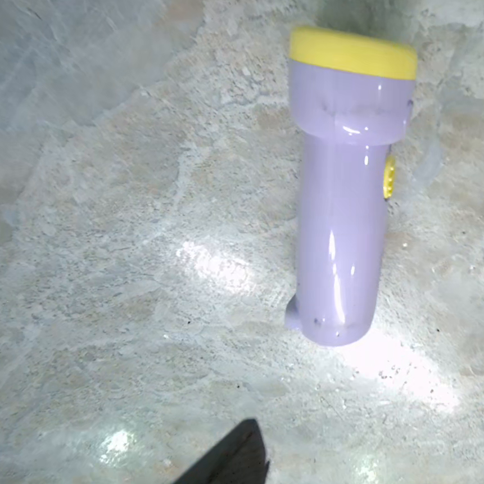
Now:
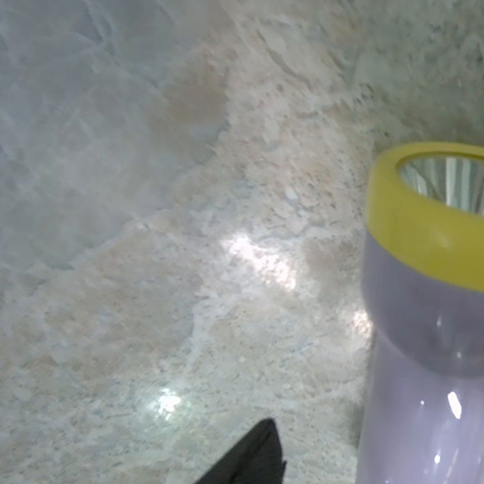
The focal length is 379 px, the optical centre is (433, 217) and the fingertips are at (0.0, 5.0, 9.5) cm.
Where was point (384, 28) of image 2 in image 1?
out of view
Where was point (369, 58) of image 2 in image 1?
out of view
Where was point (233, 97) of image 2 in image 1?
[208, 4]
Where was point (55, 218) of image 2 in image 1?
[85, 87]
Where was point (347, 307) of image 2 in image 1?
[287, 157]
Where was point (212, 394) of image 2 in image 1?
[191, 230]
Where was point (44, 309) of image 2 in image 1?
[71, 157]
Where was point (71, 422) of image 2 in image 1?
[84, 255]
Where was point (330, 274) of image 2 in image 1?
[274, 131]
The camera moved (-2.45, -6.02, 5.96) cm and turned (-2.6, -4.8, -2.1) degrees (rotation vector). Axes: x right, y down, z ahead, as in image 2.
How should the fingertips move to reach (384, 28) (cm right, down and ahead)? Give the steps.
Same point in image 1: out of view, so can't triangulate
Depth by eye ≈ 8.6 cm
Right of the camera ≈ -1.1 cm
Down from the camera ≈ -4.0 cm
From the fingertips = (right, down, depth) - fingertips = (-1.1, -4.0, 8.6) - (0.0, 5.0, 9.5) = (-1.1, -9.0, -0.9) cm
Between the fingers? no
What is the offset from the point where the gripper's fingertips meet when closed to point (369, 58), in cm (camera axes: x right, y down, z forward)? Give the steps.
Same point in image 1: out of view, so can't triangulate
Depth by eye ≈ 8.8 cm
Right of the camera ≈ -1.5 cm
Down from the camera ≈ -3.5 cm
From the fingertips = (right, down, depth) - fingertips = (-1.5, -3.5, 8.8) - (0.0, 5.0, 9.5) = (-1.5, -8.5, -0.7) cm
Between the fingers? no
